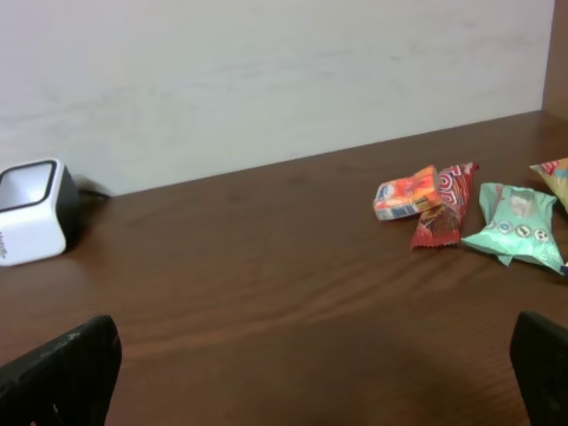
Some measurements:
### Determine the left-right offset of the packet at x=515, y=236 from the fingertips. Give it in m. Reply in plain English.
To line the gripper up with the packet at x=515, y=236, it needs to move 0.185 meters to the right.

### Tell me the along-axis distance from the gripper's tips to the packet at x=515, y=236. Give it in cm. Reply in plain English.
Ignoring sideways offset, the packet at x=515, y=236 is ahead of the fingertips along the approach axis by 23.6 centimeters.

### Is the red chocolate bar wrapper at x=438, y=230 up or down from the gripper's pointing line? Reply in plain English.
In the tool frame, pointing straight at the red chocolate bar wrapper at x=438, y=230 requires the gripper to move down.

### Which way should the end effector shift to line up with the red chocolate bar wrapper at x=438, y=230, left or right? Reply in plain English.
The red chocolate bar wrapper at x=438, y=230 lies to the gripper's right.

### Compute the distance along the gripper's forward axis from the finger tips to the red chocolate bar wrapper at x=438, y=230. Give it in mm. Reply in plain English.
The forward offset of the red chocolate bar wrapper at x=438, y=230 from the gripper's fingertips along the approach axis is 278 millimeters.

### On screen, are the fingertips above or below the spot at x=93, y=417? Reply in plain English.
The fingertips appear above the spot at x=93, y=417 in the frame.

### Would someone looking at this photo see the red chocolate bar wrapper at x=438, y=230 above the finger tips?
Yes.

